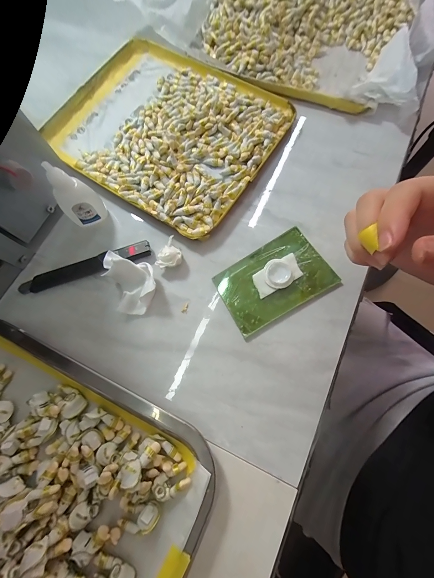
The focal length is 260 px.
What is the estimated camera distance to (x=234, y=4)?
1.056 ft

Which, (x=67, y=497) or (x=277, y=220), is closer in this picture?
(x=67, y=497)

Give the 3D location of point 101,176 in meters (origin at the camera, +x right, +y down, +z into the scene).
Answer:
(-0.128, -0.125, 0.285)

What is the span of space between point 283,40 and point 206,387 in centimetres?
41.8

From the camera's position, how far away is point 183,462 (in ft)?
0.659

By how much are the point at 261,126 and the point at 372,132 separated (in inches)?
5.05

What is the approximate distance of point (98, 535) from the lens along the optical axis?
0.593ft

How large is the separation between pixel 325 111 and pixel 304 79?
49mm

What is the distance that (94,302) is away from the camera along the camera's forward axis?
0.253 metres

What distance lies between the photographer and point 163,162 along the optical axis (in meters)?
0.283

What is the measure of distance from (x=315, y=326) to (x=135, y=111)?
12.87 inches

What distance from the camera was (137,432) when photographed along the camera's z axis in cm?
21.2

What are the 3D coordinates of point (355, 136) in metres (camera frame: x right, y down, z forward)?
(0.157, -0.173, 0.293)

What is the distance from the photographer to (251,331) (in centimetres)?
23.3

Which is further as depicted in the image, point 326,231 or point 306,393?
point 326,231

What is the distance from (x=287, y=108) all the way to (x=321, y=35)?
0.127 meters

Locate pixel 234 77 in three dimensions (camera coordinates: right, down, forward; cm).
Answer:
(2.1, -25.3, 30.9)

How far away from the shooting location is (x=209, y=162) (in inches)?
11.24

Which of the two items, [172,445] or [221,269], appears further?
[221,269]

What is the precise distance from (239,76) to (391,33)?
193 mm

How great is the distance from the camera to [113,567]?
182 millimetres
